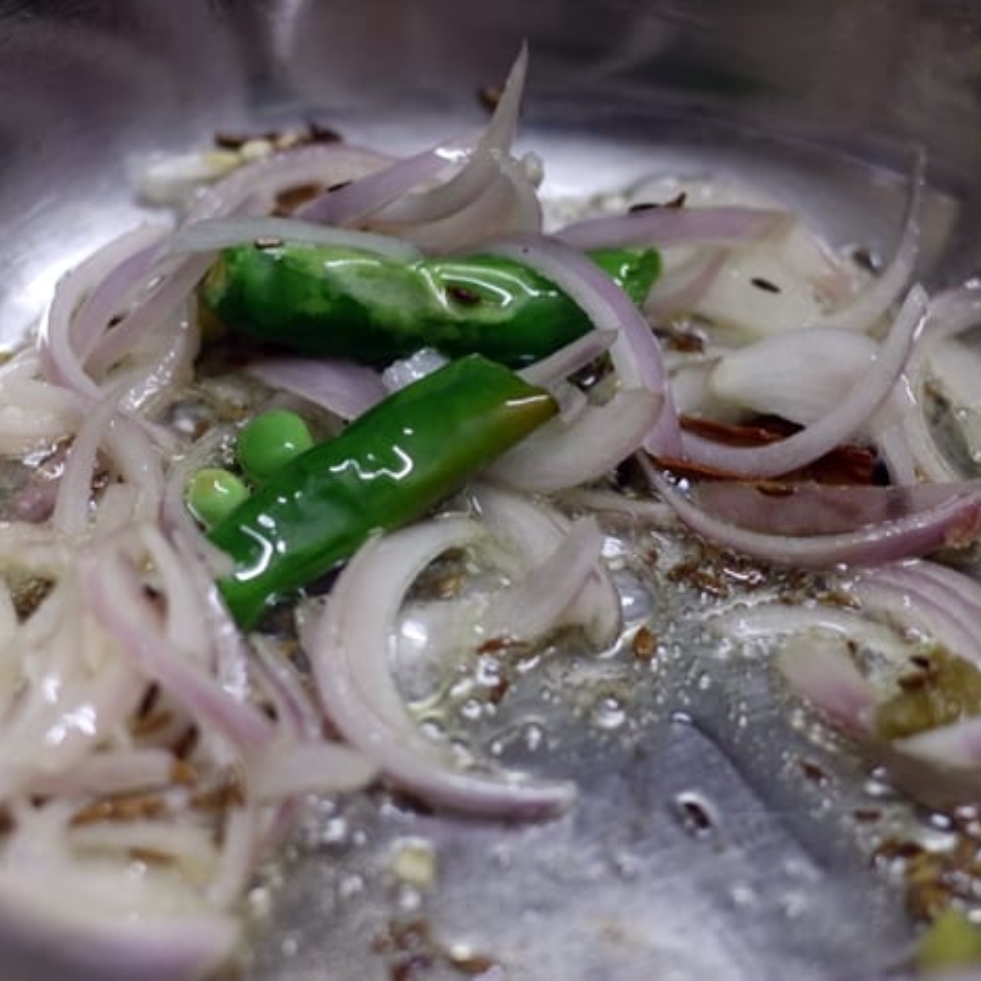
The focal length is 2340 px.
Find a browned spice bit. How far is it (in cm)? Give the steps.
Pixel: (774, 433)
Edges: (658, 458), (874, 467)
Apparent size = sqrt((874 - 658)^2 + (467 - 458)^2) = 216 px
Actual size ≈ 2.5 cm
Distance from the camera = focal length * actual size / apparent size = 2340 * 2.5 / 216 = 27.1 cm
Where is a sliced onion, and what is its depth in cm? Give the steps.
Pixel: (837, 547)
Edges: (656, 492), (975, 534)
Apparent size = sqrt((975 - 656)^2 + (534 - 492)^2) = 322 px
Actual size ≈ 3.6 cm
Distance from the camera = focal length * actual size / apparent size = 2340 * 3.6 / 322 = 26.2 cm
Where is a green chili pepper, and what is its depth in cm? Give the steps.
Pixel: (404, 301)
Edges: (202, 297), (639, 301)
Apparent size = sqrt((639 - 202)^2 + (301 - 297)^2) = 437 px
Actual size ≈ 5.2 cm
Distance from the camera = focal length * actual size / apparent size = 2340 * 5.2 / 437 = 27.8 cm
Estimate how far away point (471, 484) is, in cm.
27.1
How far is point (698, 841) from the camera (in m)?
0.249
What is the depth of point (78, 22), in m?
0.314
